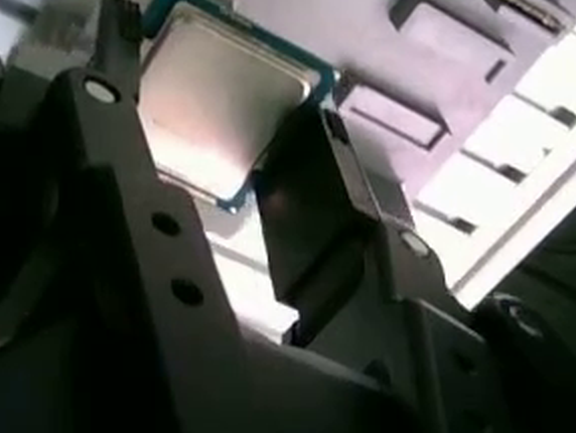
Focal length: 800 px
**Question:** In this picture, how far from the camera is the cpu at (216,99), in cm? Leave out the unit.
**Answer:** 14.6

**Question:** Distance of the spot at (528,63) from the lens, in cm? Leave out the unit.
**Answer:** 39.7

**Question:** Which one is closer to the lens, the spot at (377,129) or the spot at (299,71), in this image?
**Answer:** spot at (299,71)

